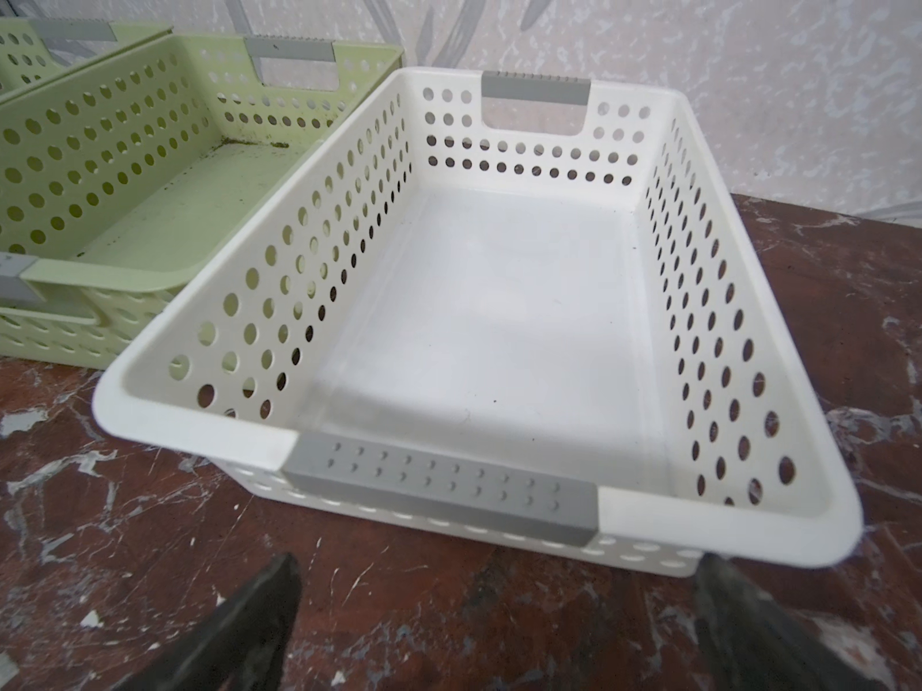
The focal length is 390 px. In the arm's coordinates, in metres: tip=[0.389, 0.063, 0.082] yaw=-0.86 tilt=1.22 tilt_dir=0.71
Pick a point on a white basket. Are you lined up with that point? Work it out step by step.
White basket: pixel (473, 351)
Where the gripper would land if lowered straight down: (491, 630)
Offset right in the image ≈ -0.013 m
Offset up in the image ≈ 0.127 m
Image right, in the arm's axes = (cos(yaw), sin(yaw)) = (cos(-0.86), sin(-0.86)) = (0.652, -0.758)
Image up, in the arm's axes = (-sin(yaw), cos(yaw)) = (0.758, 0.652)
Move = offset right * image right + offset up * image up = -0.013 * (0.652, -0.758) + 0.127 * (0.758, 0.652) = (0.088, 0.093) m
Goal = tip + move = (0.389, 0.063) + (0.088, 0.093) = (0.477, 0.156) m
Length of the move = sqrt(0.088^2 + 0.093^2) = 0.128 m
Lined up (within 0.02 m)? 0.128 >= 0.02, so no
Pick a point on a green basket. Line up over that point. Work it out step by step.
Green basket: pixel (112, 171)
Where the gripper would land if lowered straight down: (491, 630)
Offset right in the image ≈ -0.295 m
Offset up in the image ≈ 0.263 m
Image right, in the arm's axes = (cos(yaw), sin(yaw)) = (cos(-0.86), sin(-0.86)) = (0.652, -0.758)
Image up, in the arm's axes = (-sin(yaw), cos(yaw)) = (0.758, 0.652)
Move = offset right * image right + offset up * image up = -0.295 * (0.652, -0.758) + 0.263 * (0.758, 0.652) = (0.007, 0.395) m
Goal = tip + move = (0.389, 0.063) + (0.007, 0.395) = (0.396, 0.458) m
Length of the move = sqrt(0.007^2 + 0.395^2) = 0.395 m
Lined up before moving (within 0.02 m)? 0.395 >= 0.02, so no
